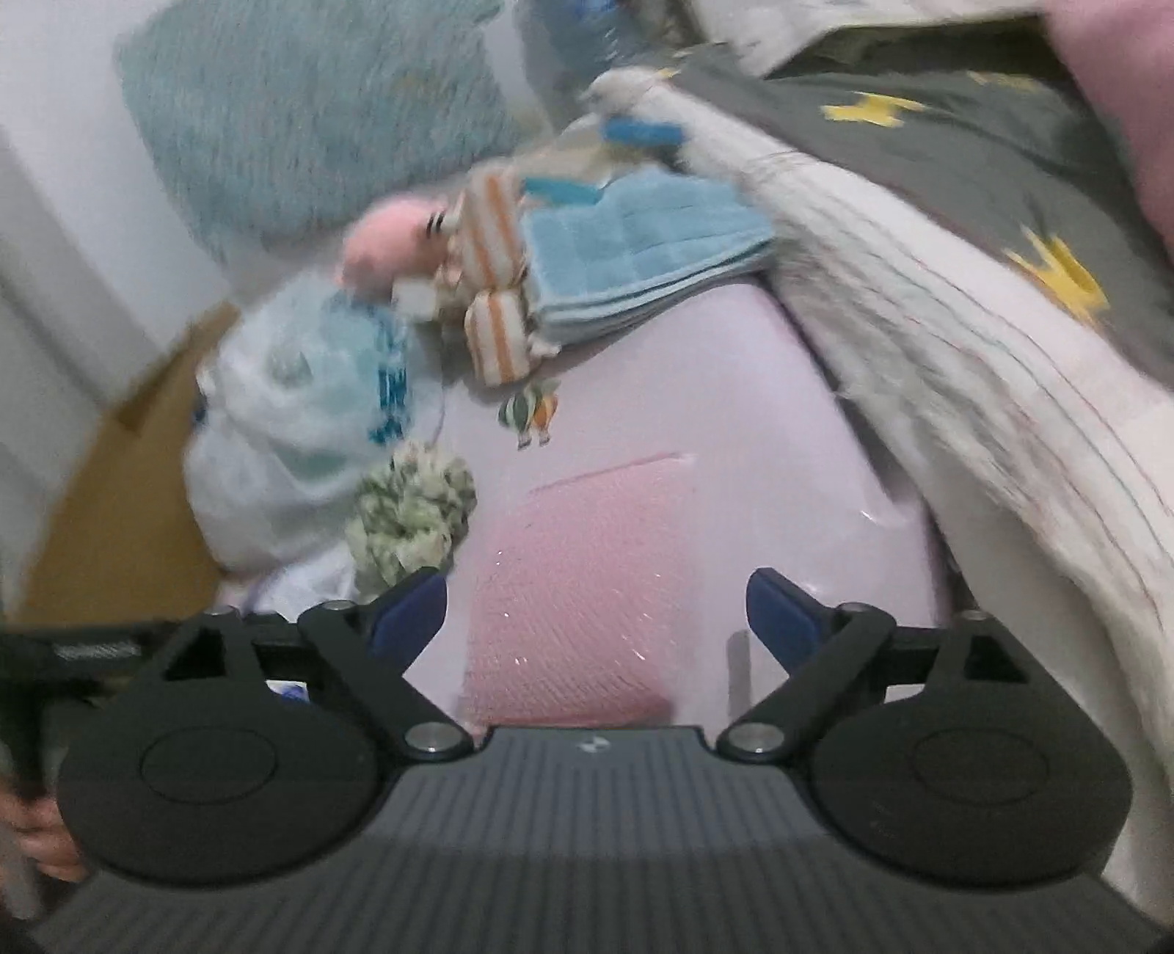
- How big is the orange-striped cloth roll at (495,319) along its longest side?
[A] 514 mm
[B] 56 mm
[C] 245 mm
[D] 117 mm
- B
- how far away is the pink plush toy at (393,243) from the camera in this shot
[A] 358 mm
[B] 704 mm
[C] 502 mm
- A
